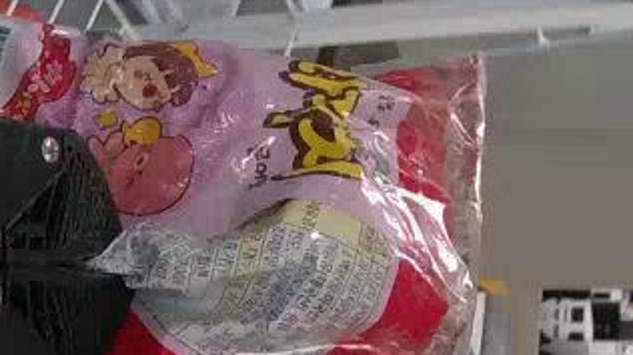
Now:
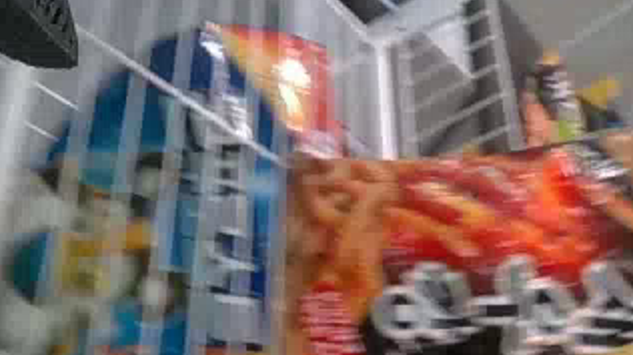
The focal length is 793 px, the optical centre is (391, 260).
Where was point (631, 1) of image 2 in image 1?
[503, 45]
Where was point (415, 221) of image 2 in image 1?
hidden
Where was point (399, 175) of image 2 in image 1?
hidden
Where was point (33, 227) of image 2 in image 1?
out of view
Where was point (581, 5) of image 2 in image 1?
hidden
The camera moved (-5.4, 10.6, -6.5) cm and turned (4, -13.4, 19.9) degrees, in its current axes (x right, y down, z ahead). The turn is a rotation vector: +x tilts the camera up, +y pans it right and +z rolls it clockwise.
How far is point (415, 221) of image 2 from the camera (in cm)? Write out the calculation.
Same point in image 1: hidden, so can't triangulate
Depth by eye ~ 37.8 cm
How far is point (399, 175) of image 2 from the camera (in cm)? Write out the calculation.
Same point in image 1: hidden, so can't triangulate
Depth by eye ~ 40.0 cm
